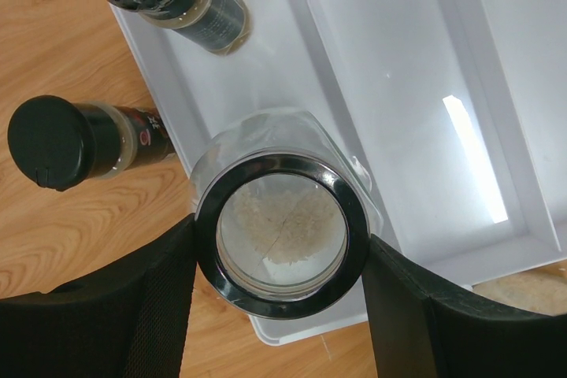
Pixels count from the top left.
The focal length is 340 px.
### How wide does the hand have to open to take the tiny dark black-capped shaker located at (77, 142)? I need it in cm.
approximately 3.5 cm

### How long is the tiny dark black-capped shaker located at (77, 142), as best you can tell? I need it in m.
approximately 0.079 m

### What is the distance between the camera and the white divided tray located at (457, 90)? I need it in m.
approximately 0.209 m

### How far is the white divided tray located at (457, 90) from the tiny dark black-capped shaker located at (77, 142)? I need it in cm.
approximately 20.9 cm

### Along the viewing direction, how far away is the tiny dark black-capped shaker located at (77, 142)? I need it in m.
approximately 0.143 m

